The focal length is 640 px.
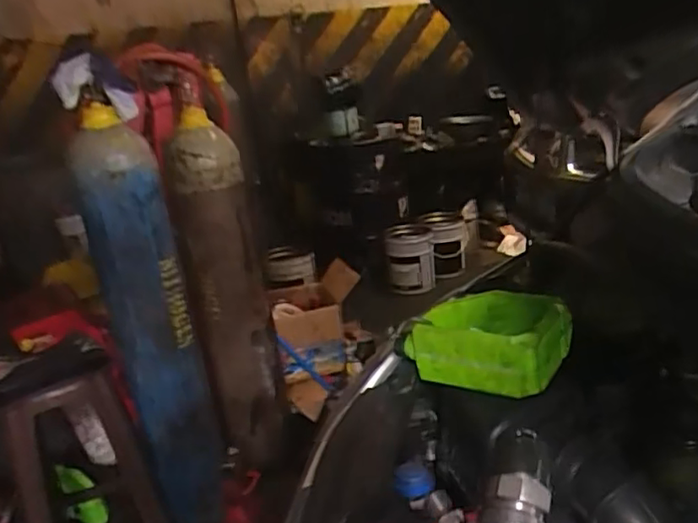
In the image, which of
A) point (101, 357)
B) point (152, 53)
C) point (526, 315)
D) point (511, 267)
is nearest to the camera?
point (526, 315)

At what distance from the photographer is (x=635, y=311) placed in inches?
35.91

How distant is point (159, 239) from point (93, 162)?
0.703 ft

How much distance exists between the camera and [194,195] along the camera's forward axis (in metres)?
1.79

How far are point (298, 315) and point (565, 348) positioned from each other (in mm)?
1396

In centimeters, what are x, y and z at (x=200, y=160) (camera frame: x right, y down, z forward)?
(-37.4, -25.4, 173.9)

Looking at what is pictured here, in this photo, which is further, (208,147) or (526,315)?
(208,147)

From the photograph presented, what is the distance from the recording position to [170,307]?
1694 mm

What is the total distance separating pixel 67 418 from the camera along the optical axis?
2.08 m

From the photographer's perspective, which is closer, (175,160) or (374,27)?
(175,160)

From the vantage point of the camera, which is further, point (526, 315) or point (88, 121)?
point (88, 121)

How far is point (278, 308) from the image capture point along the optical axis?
2203mm

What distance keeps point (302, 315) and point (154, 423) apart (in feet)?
1.99

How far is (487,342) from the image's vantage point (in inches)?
31.88

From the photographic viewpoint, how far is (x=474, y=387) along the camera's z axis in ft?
2.78

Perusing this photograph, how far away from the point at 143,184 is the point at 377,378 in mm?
813

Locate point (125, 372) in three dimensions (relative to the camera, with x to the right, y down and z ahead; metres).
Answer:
(-0.589, 0.302, 1.774)

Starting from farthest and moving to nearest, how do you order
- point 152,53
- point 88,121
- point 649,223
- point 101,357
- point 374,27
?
1. point 374,27
2. point 152,53
3. point 101,357
4. point 88,121
5. point 649,223

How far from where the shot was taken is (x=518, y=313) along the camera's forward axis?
902 mm

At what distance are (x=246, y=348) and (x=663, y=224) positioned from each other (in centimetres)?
146.7

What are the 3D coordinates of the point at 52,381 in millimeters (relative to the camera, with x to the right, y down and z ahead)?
(-705, 296, 1616)

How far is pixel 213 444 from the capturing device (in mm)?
1790

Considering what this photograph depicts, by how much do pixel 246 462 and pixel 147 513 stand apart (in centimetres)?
30.2
